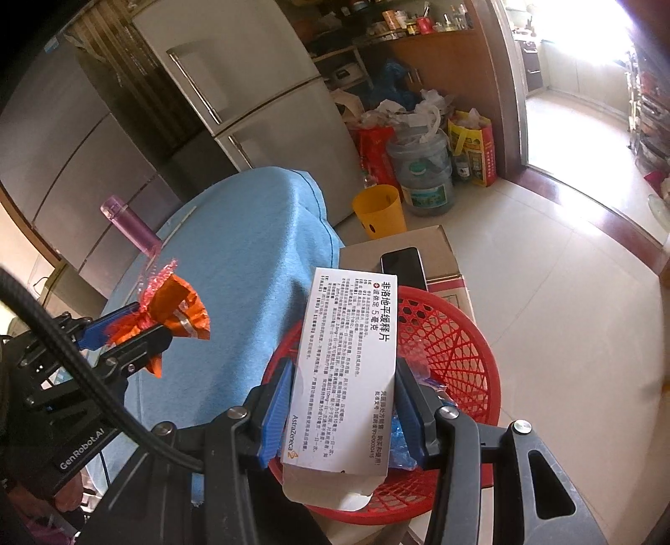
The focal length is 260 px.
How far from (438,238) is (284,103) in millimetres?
822

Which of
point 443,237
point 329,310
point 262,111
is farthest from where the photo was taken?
point 262,111

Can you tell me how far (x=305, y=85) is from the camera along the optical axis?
76.8 centimetres

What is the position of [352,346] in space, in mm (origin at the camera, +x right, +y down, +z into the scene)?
(6, 23, 113)

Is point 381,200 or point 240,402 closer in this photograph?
point 240,402

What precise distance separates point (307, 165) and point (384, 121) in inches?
16.29

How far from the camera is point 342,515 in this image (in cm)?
15.4

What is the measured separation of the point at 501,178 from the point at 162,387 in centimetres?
147.9

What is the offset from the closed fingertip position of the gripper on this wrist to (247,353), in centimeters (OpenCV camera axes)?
(-9.2, 2.1, 11.0)

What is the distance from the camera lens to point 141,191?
26.59 inches

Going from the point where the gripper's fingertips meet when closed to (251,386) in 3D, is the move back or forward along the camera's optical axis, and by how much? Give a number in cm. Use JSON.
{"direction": "forward", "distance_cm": 10.8}

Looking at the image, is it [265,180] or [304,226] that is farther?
[265,180]

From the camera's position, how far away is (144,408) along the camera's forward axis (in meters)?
0.251

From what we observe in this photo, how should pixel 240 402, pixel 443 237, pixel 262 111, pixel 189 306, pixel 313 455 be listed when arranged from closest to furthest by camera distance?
pixel 313 455 < pixel 189 306 < pixel 240 402 < pixel 443 237 < pixel 262 111

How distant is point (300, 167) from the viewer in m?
0.969

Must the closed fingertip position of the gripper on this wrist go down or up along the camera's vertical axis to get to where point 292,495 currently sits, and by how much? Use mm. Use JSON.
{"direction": "down", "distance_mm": 56}

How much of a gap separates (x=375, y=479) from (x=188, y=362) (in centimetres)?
26.3

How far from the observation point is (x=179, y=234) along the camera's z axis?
0.560m

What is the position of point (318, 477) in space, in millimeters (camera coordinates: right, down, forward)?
(-9, 76, 88)

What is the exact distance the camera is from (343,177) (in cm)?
110.1

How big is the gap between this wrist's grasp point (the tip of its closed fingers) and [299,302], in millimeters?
190

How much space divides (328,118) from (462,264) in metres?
0.802

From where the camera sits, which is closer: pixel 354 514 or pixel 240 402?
pixel 354 514

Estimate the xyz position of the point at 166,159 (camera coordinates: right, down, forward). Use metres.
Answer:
(-1.040, -0.818, 1.128)

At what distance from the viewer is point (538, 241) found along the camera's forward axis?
0.761m

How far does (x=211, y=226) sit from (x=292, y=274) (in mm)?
294

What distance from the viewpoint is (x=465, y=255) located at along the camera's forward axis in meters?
0.870
